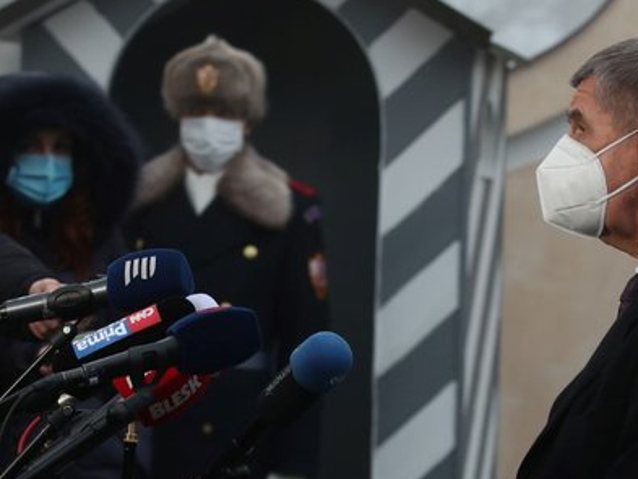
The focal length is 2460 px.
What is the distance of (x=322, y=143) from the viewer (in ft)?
24.9

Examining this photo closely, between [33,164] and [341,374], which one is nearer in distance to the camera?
[341,374]

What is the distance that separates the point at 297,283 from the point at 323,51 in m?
1.16

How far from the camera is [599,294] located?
7931mm

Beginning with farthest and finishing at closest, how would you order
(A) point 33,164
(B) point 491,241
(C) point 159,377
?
(B) point 491,241 > (A) point 33,164 > (C) point 159,377

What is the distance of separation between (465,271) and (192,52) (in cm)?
95

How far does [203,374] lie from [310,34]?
14.1 ft

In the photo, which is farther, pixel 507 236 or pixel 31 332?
pixel 507 236

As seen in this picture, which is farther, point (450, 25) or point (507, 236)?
point (507, 236)

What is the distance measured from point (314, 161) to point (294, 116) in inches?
6.2

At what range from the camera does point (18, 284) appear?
412 cm

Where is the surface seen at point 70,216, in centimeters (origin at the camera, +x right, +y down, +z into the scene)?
(-60, -5, 593)

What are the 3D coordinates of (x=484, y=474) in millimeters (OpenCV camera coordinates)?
(467, 664, 6934)

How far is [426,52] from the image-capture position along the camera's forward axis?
263 inches

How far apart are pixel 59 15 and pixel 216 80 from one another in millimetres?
529

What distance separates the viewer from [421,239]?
6663mm

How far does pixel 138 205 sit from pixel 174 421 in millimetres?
602

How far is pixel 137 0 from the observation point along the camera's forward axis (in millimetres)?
6819

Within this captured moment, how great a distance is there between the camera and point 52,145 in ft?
19.5

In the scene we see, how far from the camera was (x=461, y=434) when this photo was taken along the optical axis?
6.63 metres

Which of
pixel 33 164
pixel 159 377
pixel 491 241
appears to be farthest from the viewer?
pixel 491 241

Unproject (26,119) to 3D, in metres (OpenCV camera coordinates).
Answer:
(-0.70, -0.29, 5.91)

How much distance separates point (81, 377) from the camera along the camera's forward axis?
3.36 meters
